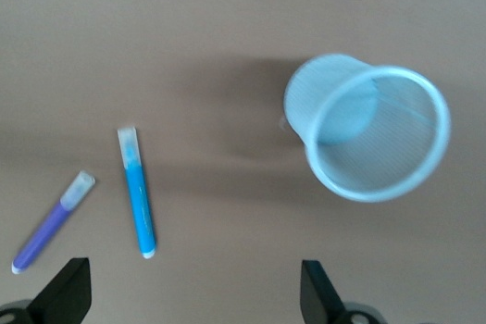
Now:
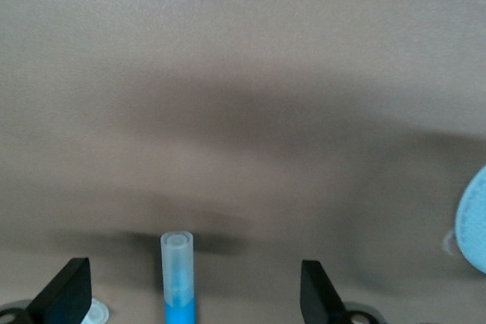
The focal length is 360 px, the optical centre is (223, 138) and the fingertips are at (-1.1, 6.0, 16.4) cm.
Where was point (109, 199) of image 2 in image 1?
[87, 110]
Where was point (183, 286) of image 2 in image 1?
[133, 157]
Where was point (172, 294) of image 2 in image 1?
[127, 163]
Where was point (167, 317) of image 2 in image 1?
[127, 177]
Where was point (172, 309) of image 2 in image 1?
[129, 171]
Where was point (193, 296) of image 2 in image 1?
[141, 166]
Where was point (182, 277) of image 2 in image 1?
[132, 152]
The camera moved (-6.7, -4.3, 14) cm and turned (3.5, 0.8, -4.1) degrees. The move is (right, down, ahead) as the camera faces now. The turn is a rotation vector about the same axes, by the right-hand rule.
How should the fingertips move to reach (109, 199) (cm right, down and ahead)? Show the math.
Same point in image 1: (87, 110)
Lens distortion: small
Corrected for the turn = (87, 110) rotated by (-3.5, -0.8, 4.1) degrees = (83, 122)
Disparity in y = 122 - 199 = -77 px
Pixels from centre = 122 - 138 = -16 px
Depth = (focal length * move down - pixels from centre * move ahead) / disparity = (360 * (-4.3) - (-16) * 14) / (-77) = (-1548 - (-224)) / (-77) = -1324 / (-77) = 17.2 cm
Right of the camera = (x - centre x) * depth / focal length = (109 - 223) * 17.2 / 360 = -5.4 cm
Down from the camera = (y - centre y) * depth / focal length = (199 - 138) * 17.2 / 360 = 2.9 cm
From the fingertips = (right, down, depth) - fingertips = (-5.4, 2.9, 17.2) - (-1.1, 6.0, 16.4) = (-4.3, -3.1, 0.8) cm
Between the fingers? no
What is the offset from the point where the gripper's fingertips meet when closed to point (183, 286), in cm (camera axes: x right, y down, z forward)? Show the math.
Same point in image 1: (133, 157)
Lens distortion: small
Corrected for the turn = (133, 157) rotated by (-3.5, -0.8, 4.1) degrees = (125, 173)
Disparity in y = 173 - 286 = -113 px
Pixels from centre = 173 - 138 = 35 px
Depth = (focal length * move down - pixels from centre * move ahead) / disparity = (360 * (-4.3) - 35 * 14) / (-113) = (-1548 - 490) / (-113) = -2038 / (-113) = 18.0 cm
Right of the camera = (x - centre x) * depth / focal length = (183 - 223) * 18.0 / 360 = -2.0 cm
Down from the camera = (y - centre y) * depth / focal length = (286 - 138) * 18.0 / 360 = 7.4 cm
From the fingertips = (right, down, depth) - fingertips = (-2.0, 7.4, 18.0) - (-1.1, 6.0, 16.4) = (-0.9, 1.4, 1.6) cm
Between the fingers? no
